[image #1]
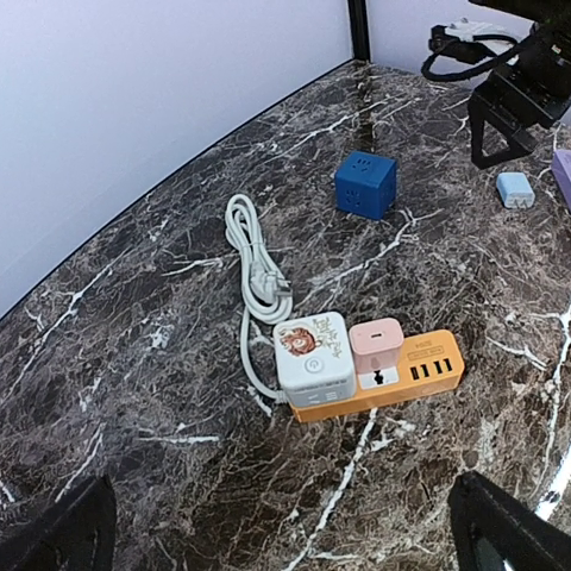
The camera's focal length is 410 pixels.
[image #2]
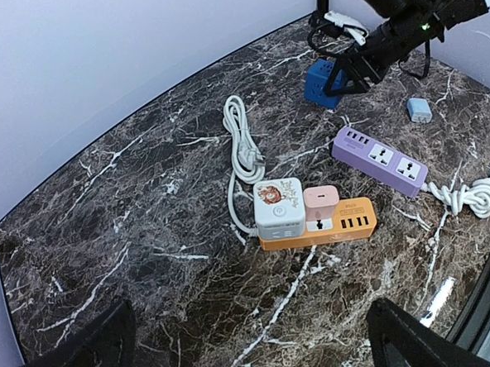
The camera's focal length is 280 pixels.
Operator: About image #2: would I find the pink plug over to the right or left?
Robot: Right.
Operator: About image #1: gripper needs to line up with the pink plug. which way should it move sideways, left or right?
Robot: Right.
